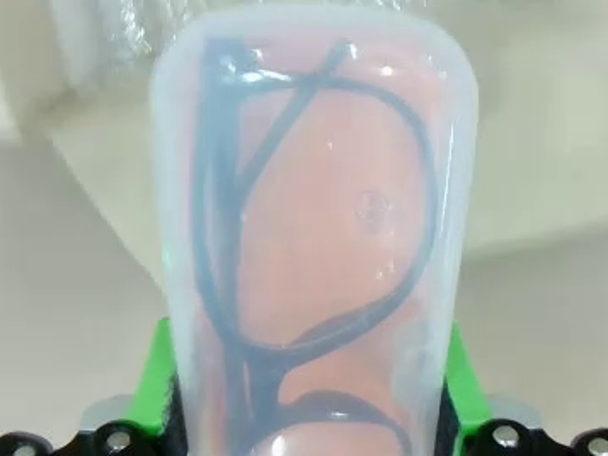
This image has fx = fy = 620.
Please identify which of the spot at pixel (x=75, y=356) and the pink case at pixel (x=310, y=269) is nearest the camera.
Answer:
the pink case at pixel (x=310, y=269)
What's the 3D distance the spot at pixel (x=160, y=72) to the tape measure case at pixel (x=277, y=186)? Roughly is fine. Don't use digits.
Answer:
not visible
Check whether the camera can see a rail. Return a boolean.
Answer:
false
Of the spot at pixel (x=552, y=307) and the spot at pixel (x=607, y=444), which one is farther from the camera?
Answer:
the spot at pixel (x=552, y=307)
